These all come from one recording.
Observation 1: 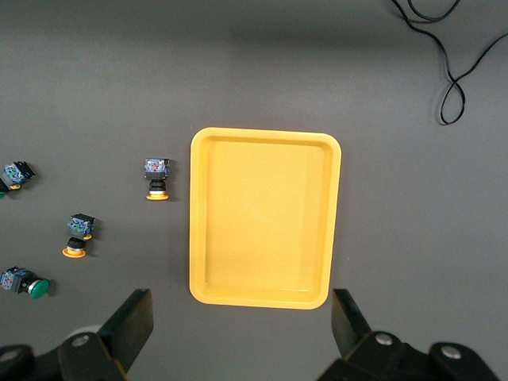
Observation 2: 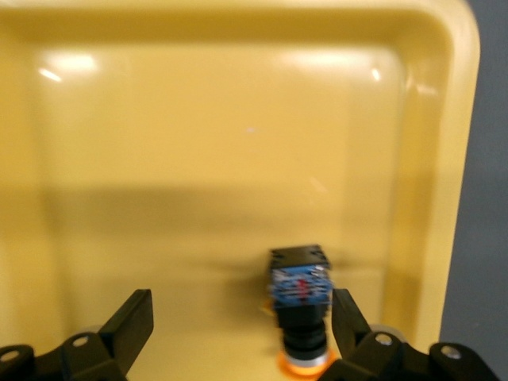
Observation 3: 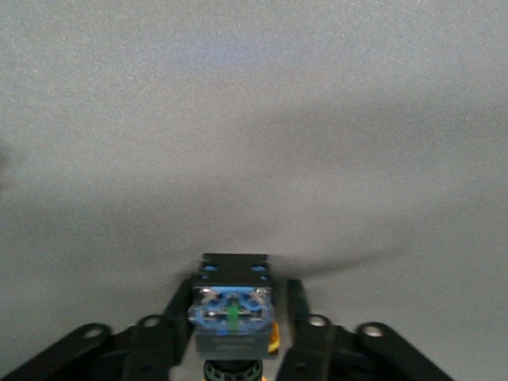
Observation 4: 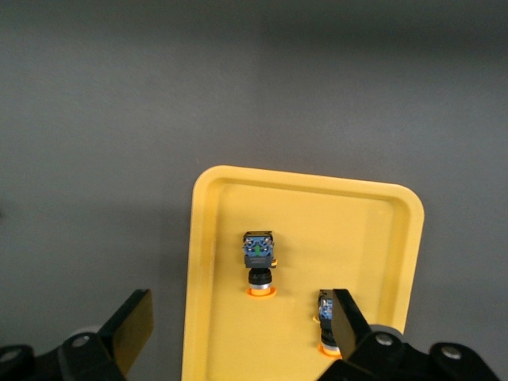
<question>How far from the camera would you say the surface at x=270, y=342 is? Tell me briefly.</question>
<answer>Somewhere near 413 millimetres.</answer>
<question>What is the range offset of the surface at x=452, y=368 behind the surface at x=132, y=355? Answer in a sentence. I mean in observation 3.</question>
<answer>The gap is 93 millimetres.</answer>
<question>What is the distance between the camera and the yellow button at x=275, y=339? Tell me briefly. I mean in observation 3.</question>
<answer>Around 145 millimetres.</answer>
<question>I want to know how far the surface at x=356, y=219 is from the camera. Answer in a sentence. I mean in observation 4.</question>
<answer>I'd estimate 378 millimetres.</answer>
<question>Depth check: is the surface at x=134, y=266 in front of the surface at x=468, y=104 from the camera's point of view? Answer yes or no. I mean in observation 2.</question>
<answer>no</answer>
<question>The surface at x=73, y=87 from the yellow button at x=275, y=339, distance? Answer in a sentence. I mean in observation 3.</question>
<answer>The distance is about 145 millimetres.</answer>
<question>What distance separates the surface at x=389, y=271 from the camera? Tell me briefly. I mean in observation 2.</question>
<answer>Depth: 202 millimetres.</answer>
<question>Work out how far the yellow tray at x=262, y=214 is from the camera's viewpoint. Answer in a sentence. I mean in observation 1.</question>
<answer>I'd estimate 588 millimetres.</answer>
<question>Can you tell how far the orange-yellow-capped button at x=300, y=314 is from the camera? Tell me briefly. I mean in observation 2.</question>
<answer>173 millimetres or so.</answer>
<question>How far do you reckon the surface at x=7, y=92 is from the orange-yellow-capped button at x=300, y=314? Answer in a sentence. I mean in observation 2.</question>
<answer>That's roughly 200 millimetres.</answer>
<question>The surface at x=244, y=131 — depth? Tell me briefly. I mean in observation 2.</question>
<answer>Approximately 183 millimetres.</answer>
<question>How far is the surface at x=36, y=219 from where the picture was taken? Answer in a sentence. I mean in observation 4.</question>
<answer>It's 440 millimetres away.</answer>
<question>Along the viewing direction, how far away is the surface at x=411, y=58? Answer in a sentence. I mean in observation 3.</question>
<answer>It's 131 millimetres away.</answer>
